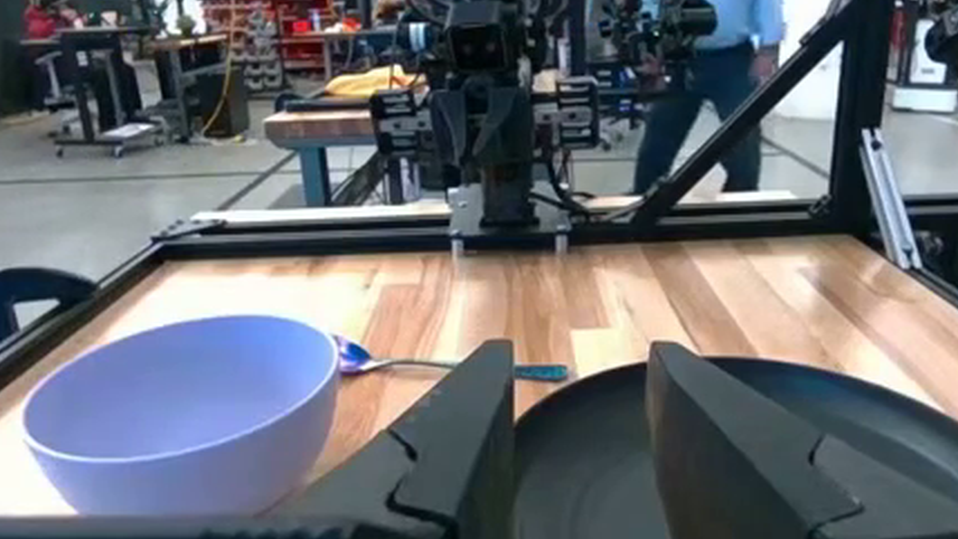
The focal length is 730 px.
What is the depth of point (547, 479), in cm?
38.0
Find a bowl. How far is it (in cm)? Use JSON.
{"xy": [180, 417], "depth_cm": 41.5}
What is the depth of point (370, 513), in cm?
6.0
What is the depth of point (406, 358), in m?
0.540
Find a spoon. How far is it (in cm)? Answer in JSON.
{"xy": [359, 354], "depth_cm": 54.0}
